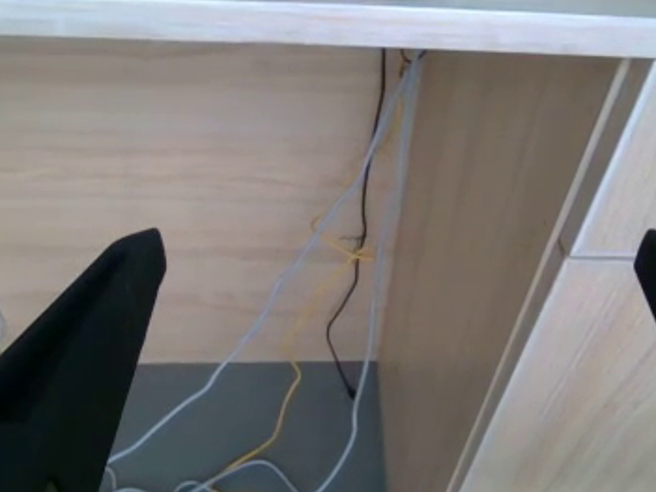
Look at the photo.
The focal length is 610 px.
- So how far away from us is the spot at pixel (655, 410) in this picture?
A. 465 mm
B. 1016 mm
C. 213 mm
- A.
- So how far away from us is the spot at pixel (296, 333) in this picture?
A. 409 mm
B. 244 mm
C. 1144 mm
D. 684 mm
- C.
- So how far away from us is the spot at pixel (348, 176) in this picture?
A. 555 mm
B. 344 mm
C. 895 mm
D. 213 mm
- C.
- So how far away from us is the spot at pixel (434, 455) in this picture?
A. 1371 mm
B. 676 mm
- B.
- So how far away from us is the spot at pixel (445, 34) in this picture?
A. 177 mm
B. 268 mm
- B.
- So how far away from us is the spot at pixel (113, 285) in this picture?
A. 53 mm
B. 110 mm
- B.
